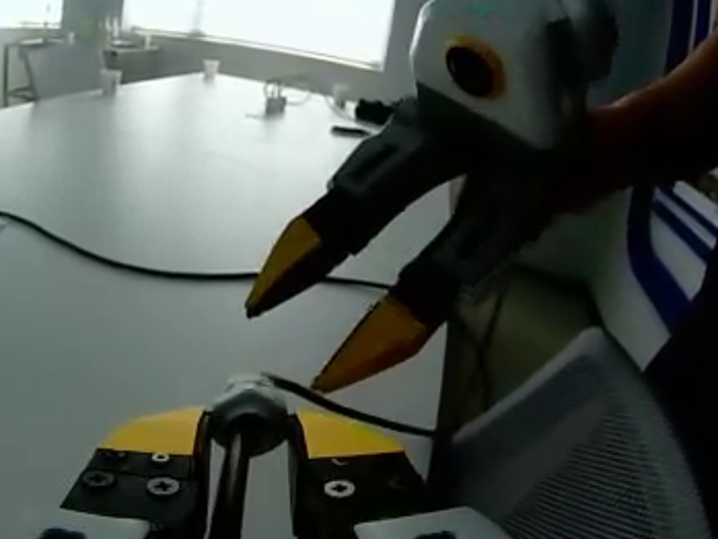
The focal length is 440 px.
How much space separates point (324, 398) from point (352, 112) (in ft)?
4.777

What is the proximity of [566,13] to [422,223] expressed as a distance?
651mm

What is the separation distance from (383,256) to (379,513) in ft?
1.875

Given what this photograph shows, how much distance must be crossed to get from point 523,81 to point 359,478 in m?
0.140

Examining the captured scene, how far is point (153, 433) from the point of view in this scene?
92mm

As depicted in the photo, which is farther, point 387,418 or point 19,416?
point 387,418

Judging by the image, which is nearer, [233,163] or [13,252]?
[13,252]

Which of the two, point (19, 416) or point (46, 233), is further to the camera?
point (46, 233)

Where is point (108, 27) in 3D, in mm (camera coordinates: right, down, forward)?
(-1680, -1691, 2316)

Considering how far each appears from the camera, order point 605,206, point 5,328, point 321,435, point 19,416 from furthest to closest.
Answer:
point 605,206 → point 5,328 → point 19,416 → point 321,435

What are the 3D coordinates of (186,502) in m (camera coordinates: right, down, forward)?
(-0.030, 0.046, 0.070)

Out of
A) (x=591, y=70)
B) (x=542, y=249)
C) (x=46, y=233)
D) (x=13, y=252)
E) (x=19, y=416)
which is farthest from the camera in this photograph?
(x=542, y=249)

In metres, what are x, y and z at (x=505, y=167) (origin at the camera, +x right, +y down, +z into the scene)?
(0.067, -0.043, 0.184)

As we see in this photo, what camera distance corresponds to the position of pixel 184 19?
232.0 cm

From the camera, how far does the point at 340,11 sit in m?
2.123

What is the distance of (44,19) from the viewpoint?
8.013 ft

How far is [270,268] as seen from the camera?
19.2 cm

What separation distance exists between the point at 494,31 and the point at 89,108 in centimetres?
124.8

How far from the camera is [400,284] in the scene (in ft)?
0.591

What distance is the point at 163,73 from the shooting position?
244.2 cm

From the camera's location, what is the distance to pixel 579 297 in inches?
97.62

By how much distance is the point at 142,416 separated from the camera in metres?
0.300

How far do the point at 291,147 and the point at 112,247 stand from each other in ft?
2.093
